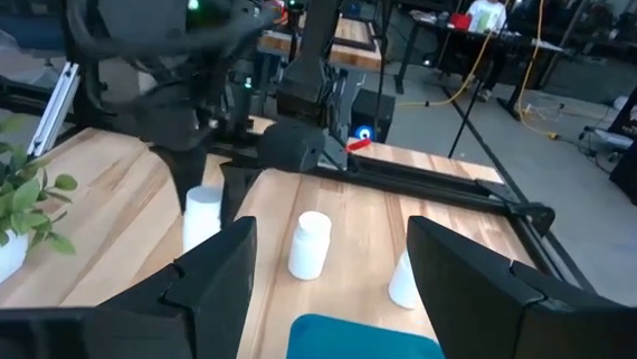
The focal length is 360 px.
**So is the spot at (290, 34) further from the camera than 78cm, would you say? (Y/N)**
Y.

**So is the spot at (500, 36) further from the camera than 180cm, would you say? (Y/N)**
Y.

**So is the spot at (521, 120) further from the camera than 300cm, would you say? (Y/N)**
Y.

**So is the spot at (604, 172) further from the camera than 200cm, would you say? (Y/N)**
Y.

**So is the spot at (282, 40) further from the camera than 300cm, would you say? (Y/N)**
N.

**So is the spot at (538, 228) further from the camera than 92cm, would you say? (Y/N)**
N.

